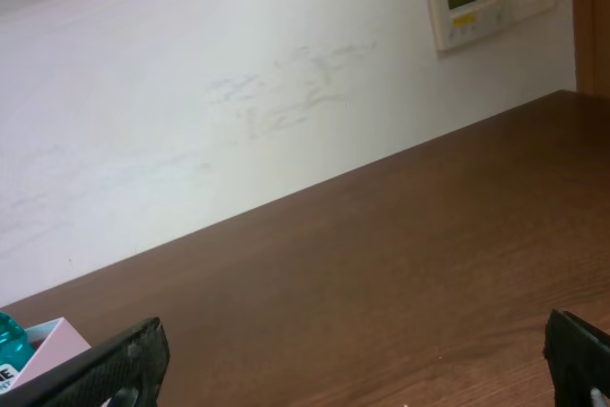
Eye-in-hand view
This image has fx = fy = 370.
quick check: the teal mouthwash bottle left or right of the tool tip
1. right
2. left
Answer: 2
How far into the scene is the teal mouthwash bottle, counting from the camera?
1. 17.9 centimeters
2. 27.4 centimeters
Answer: 2
